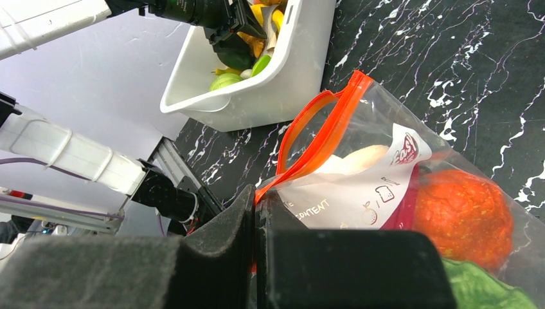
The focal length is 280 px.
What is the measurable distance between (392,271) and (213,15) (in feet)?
1.723

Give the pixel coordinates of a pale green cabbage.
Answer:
(482, 290)

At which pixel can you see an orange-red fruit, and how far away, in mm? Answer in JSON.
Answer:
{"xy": [460, 215], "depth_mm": 198}

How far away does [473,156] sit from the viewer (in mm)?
307

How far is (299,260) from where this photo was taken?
0.033m

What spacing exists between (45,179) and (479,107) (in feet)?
2.985

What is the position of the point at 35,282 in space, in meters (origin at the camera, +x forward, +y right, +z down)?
(0.030, -0.026, 0.014)

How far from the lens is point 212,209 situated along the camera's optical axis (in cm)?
55.3

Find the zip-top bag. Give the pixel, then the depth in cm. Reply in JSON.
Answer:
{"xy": [398, 168], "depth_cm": 16.5}

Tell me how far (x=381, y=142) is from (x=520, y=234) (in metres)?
0.205

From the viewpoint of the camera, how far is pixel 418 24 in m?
0.423

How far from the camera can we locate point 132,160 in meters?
0.478

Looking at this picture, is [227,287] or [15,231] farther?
[15,231]

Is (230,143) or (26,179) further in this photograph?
(26,179)

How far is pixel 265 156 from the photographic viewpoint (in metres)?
0.520

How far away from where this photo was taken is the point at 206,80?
62.7 cm

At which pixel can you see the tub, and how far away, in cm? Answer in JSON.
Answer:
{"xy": [276, 90], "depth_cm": 40.9}

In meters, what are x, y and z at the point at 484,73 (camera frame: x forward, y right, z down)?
(0.334, 0.257, -0.101)

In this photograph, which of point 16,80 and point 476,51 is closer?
point 476,51

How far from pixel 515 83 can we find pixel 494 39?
7.1 cm

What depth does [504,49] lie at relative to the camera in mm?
331
